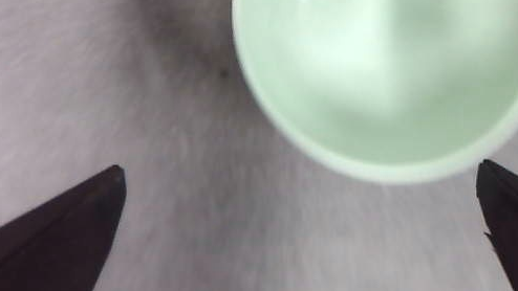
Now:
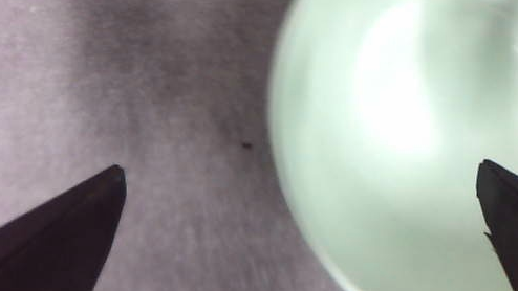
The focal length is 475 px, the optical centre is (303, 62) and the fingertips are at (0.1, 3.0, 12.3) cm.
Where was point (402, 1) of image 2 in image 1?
out of view
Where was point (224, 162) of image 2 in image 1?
[207, 87]
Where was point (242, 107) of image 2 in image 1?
[219, 45]
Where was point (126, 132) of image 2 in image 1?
[132, 68]
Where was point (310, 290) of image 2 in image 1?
[277, 179]
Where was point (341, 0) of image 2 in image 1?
out of view
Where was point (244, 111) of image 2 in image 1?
[220, 48]
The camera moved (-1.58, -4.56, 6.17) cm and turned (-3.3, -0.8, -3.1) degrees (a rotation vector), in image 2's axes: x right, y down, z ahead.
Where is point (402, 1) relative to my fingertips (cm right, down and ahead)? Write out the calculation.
Same point in image 1: out of view, so can't triangulate
Depth ≈ 19.2 cm
Right of the camera = (x - centre x) * depth / focal length = (402 - 303) * 19.2 / 475 = 4.0 cm
Down from the camera = (y - centre y) * depth / focal length = (1 - 62) * 19.2 / 475 = -2.5 cm
From the fingertips = (right, down, depth) - fingertips = (4.0, -2.5, 19.2) - (0.1, 3.0, 12.3) = (3.9, -5.5, 6.9) cm
Between the fingers? no
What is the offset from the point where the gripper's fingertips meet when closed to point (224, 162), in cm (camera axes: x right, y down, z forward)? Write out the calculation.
Same point in image 1: (207, 87)
Lens distortion: small
With the camera's turn undone = (207, 87) rotated by (3.3, 0.8, 3.1) degrees = (214, 55)
Disparity in y = 55 - 162 = -107 px
Pixels from centre = 55 - 62 = -7 px
Depth = (focal length * move down - pixels from centre * move ahead) / disparity = (475 * (-4.56) - (-7) * 6.17) / (-107) = (-2166 - (-43.19)) / (-107) = -2122.81 / (-107) = 19.8 cm
Right of the camera = (x - centre x) * depth / focal length = (224 - 303) * 19.8 / 475 = -3.3 cm
Down from the camera = (y - centre y) * depth / focal length = (162 - 62) * 19.8 / 475 = 4.2 cm
From the fingertips = (right, down, depth) - fingertips = (-3.3, 4.2, 19.8) - (0.1, 3.0, 12.3) = (-3.4, 1.2, 7.5) cm
Between the fingers? no
